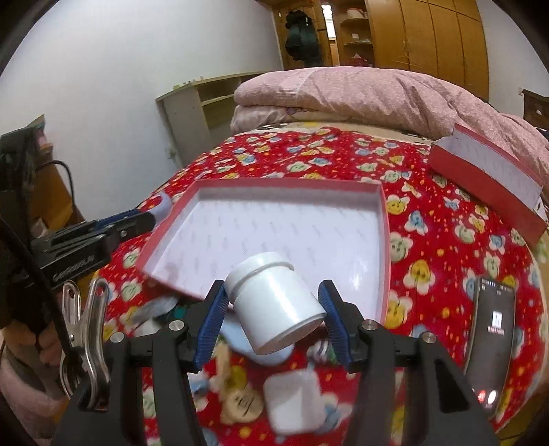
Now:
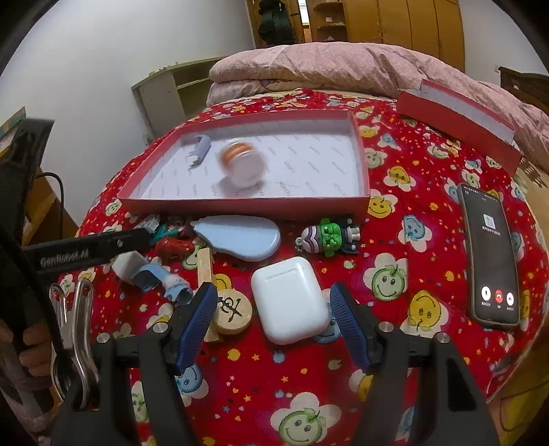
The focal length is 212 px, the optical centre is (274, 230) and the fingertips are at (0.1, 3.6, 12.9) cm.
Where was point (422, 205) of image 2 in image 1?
[435, 310]
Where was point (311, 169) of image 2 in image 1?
[333, 261]
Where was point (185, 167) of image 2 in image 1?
[203, 232]
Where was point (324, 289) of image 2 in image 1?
[324, 392]
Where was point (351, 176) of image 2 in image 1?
[372, 273]
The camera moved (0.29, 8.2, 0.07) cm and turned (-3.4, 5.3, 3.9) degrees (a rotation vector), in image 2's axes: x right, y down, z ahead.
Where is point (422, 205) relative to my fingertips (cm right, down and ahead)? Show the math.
Same point in image 1: (435, 310)
Lens distortion: too large to triangulate
Estimated depth ~ 16.5 cm
Right of the camera ~ 14.0 cm
Down from the camera ~ -2.4 cm
From the fingertips = (right, down, depth) - fingertips = (14.0, -2.4, 16.5) - (0.1, 3.6, 12.9) = (13.9, -6.0, 3.6) cm
Between the fingers? no
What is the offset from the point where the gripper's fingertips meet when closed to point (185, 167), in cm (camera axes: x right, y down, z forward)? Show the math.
Same point in image 1: (203, 232)
Lens distortion: too large to triangulate
Estimated depth ~ 27.0 cm
Right of the camera ~ -12.6 cm
Down from the camera ~ -8.8 cm
From the fingertips = (right, down, depth) - fingertips = (-12.6, -8.8, 27.0) - (0.1, 3.6, 12.9) = (-12.7, -12.4, 14.1) cm
Between the fingers? no
